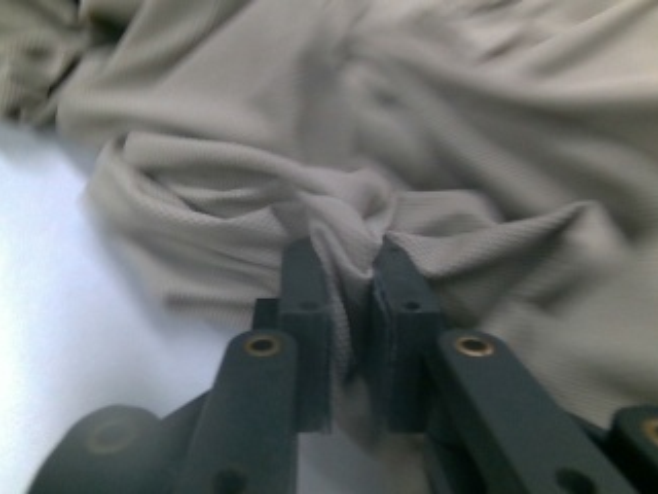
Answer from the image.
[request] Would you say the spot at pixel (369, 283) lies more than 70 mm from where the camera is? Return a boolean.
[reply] true
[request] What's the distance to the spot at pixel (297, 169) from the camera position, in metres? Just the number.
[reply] 0.107
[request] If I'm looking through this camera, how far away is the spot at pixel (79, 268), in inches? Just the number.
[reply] 4.8
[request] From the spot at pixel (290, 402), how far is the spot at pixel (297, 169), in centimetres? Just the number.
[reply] 6.3
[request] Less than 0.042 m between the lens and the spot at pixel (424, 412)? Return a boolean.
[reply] false
